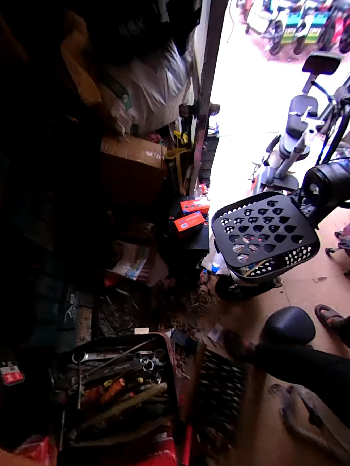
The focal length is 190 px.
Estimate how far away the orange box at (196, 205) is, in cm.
89.7
